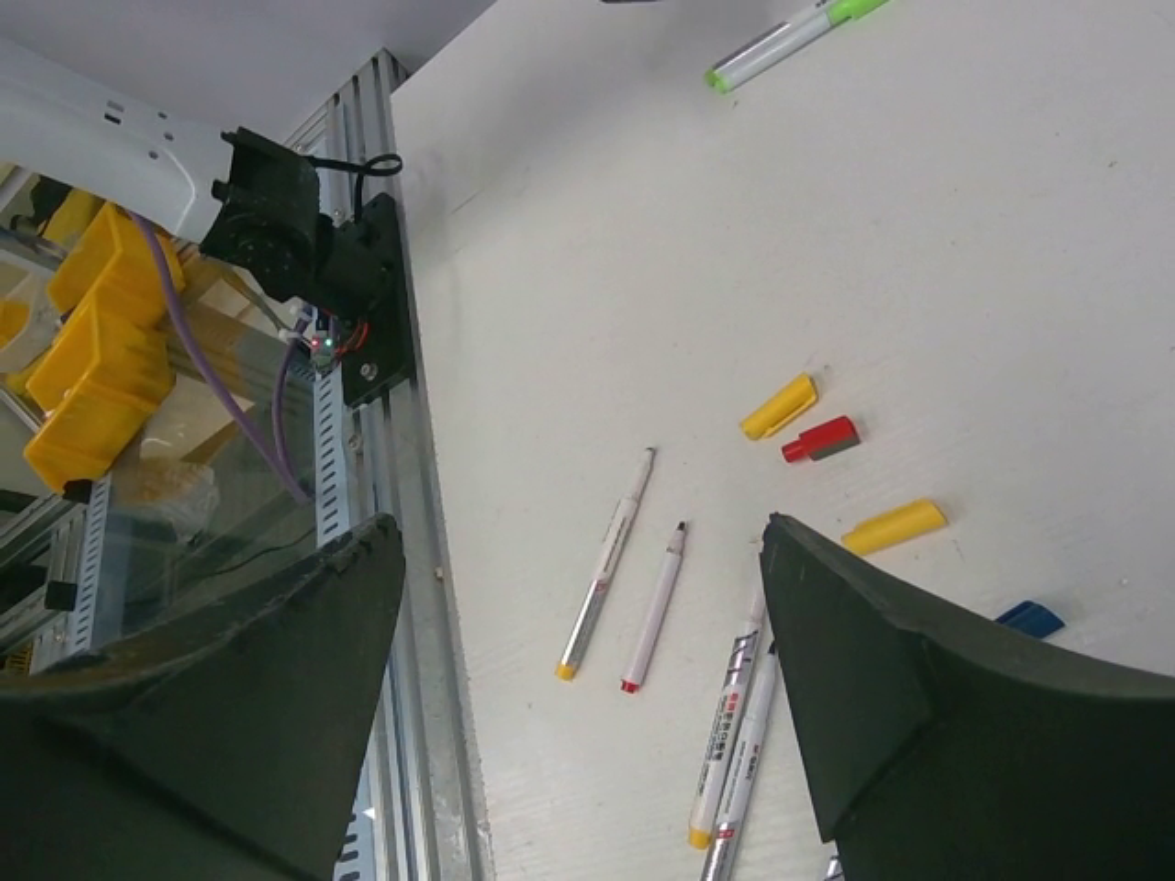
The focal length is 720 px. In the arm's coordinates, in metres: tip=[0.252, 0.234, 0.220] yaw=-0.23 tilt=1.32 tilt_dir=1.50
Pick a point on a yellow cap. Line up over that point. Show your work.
Yellow cap: pixel (797, 395)
Where the gripper would land: (842, 639)
Gap right in the picture: about -0.003 m
Gap up in the picture: about 0.114 m
Picture right, in the arm's axes = (cos(yaw), sin(yaw)) = (cos(-0.23), sin(-0.23)) = (0.974, -0.228)
Picture up, in the arm's axes = (-sin(yaw), cos(yaw)) = (0.228, 0.974)
Move = gap right * picture right + gap up * picture up = -0.003 * (0.974, -0.228) + 0.114 * (0.228, 0.974) = (0.023, 0.112) m
Target = tip + move = (0.252, 0.234) + (0.023, 0.112) = (0.275, 0.346) m
Distance to move = sqrt(0.023^2 + 0.112^2) = 0.114 m
Lined up before the move (within 0.02 m)? 0.114 >= 0.02, so no
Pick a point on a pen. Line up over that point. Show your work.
Pen: pixel (626, 512)
Where the gripper would land: (842, 639)
Gap right in the picture: about -0.102 m
Gap up in the picture: about 0.074 m
Picture right, in the arm's axes = (cos(yaw), sin(yaw)) = (cos(-0.23), sin(-0.23)) = (0.974, -0.228)
Picture up, in the arm's axes = (-sin(yaw), cos(yaw)) = (0.228, 0.974)
Move = gap right * picture right + gap up * picture up = -0.102 * (0.974, -0.228) + 0.074 * (0.228, 0.974) = (-0.082, 0.095) m
Target = tip + move = (0.252, 0.234) + (-0.082, 0.095) = (0.170, 0.329) m
Distance to move = sqrt((-0.082)^2 + 0.095^2) = 0.125 m
Lined up before the move (within 0.02 m)? 0.125 >= 0.02, so no
